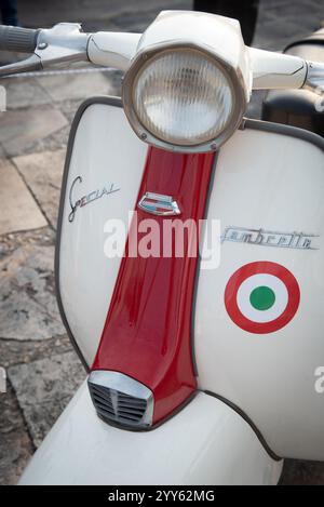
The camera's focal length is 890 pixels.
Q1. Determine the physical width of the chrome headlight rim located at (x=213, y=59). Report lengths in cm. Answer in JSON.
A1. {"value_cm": 15.1}

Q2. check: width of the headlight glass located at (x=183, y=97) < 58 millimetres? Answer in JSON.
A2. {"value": false}

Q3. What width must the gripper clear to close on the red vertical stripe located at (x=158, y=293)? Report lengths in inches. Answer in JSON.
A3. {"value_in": 4.0}

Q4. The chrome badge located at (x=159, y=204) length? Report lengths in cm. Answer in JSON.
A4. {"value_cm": 5.4}

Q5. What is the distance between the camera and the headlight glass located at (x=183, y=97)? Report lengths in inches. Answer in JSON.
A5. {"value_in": 43.1}

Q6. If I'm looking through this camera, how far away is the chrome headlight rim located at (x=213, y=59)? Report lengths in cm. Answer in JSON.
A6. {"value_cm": 105.0}

